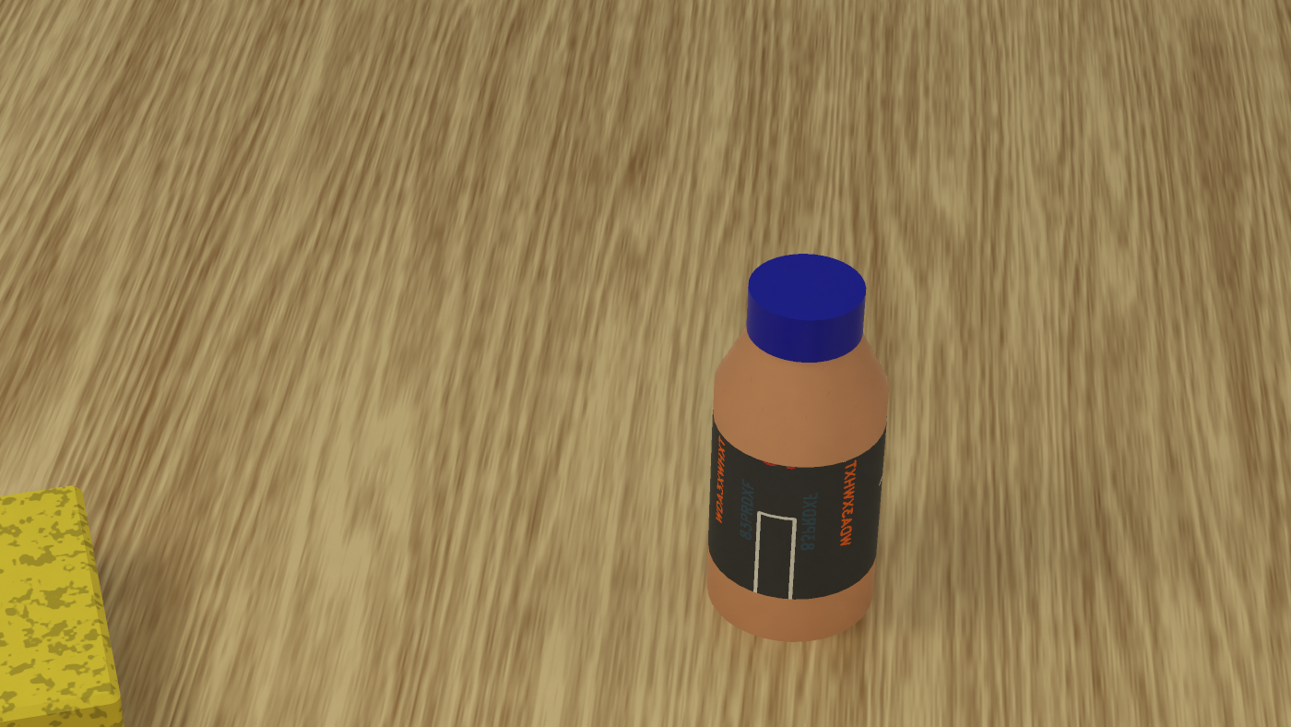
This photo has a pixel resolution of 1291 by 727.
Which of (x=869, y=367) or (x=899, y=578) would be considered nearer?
(x=869, y=367)

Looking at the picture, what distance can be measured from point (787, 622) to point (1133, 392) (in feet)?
0.517

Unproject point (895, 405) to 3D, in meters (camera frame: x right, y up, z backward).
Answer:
(0.074, -0.012, -0.878)

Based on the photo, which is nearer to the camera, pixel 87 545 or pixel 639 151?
pixel 87 545

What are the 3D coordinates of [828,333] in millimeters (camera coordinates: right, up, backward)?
(46, 8, -743)

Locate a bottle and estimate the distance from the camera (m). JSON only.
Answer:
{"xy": [797, 456], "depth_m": 0.755}

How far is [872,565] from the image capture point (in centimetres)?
79.4

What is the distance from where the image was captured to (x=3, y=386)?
879 millimetres

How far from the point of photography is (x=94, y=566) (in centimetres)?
76.7

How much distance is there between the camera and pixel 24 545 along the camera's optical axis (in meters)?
0.772

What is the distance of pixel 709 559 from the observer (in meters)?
0.799

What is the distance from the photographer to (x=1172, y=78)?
1.035 metres

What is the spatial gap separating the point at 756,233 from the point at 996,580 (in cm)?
18.2

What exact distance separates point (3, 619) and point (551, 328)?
221mm

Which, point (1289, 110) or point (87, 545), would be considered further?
point (1289, 110)

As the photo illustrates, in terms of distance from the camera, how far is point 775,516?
2.517 ft

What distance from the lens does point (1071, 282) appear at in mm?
932

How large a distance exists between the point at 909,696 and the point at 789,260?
11.9 centimetres
